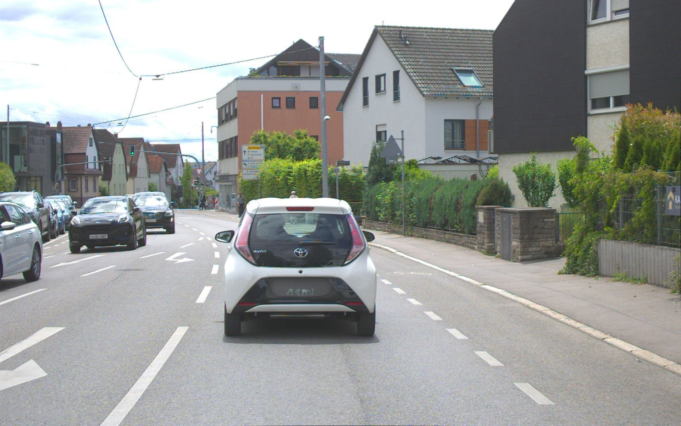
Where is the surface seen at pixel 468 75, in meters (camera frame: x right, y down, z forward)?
(7.12, -7.19, 66.30)

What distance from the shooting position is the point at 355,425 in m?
7.99

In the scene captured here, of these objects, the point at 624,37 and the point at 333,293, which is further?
the point at 624,37

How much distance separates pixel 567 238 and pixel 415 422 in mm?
19261

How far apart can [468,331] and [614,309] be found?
2.63 metres

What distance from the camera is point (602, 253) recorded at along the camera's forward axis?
20.4 metres

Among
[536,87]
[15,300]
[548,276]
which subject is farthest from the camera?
[536,87]

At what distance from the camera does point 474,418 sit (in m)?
8.33

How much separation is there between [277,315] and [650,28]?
2638 cm

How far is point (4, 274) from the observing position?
1904 cm

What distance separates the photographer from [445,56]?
221 feet

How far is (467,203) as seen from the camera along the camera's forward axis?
33.6 meters

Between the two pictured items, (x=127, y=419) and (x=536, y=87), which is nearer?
(x=127, y=419)

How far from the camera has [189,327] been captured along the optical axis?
44.6 ft

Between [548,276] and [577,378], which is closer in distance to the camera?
[577,378]

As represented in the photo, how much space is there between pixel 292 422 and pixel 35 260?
13.7m

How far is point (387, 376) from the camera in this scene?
1018cm

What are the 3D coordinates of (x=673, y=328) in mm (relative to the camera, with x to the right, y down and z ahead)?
(3687, 1309, 13384)

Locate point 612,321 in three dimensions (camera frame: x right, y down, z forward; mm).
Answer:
(3225, 1313, 14302)

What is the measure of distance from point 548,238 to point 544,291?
8.17 meters

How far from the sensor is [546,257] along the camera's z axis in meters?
26.3

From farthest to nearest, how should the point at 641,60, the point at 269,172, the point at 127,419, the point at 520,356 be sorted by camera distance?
the point at 269,172 → the point at 641,60 → the point at 520,356 → the point at 127,419

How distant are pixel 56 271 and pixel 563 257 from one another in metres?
10.8
